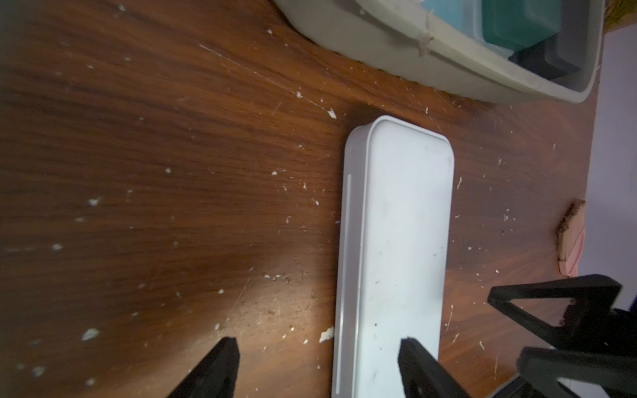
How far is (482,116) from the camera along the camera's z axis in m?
0.24

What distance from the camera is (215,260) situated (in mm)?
116

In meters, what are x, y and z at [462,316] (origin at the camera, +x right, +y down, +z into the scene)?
(0.161, 0.111, 0.250)

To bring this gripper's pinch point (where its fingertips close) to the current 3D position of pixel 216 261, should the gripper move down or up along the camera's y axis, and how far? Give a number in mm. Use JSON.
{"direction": "up", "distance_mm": 25}

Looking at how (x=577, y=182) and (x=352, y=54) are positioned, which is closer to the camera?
(x=352, y=54)

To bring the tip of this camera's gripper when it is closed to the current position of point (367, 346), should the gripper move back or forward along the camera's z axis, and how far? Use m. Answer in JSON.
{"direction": "forward", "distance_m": 0.038}

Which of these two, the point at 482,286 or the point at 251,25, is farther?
the point at 482,286

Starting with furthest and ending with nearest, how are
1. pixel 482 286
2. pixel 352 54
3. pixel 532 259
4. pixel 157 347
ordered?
1. pixel 532 259
2. pixel 482 286
3. pixel 352 54
4. pixel 157 347

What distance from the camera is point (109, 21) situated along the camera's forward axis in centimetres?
9.1

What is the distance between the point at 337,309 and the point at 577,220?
54.3cm

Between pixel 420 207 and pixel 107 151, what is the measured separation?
0.17 m

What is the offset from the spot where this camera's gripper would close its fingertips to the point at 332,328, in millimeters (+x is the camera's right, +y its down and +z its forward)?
(10, 28, 62)

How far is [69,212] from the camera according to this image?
0.09 metres

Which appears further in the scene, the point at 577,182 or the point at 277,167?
the point at 577,182

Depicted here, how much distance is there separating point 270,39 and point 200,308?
0.460ft

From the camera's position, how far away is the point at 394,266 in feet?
0.46

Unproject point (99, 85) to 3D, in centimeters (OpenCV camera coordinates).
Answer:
(-8.9, -4.8, 9.1)

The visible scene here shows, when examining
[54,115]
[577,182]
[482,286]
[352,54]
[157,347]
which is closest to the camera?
[54,115]

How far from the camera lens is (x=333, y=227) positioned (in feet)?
0.51

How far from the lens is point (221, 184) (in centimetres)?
11.6

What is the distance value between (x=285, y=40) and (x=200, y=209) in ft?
0.33

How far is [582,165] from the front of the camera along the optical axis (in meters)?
0.45

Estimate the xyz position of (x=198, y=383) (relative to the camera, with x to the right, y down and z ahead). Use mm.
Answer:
(-36, 48, 66)

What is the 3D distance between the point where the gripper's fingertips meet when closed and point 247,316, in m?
0.05

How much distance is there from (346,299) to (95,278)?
0.12m

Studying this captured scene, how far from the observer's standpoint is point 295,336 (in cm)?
14.4

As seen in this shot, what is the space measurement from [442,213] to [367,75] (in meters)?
0.11
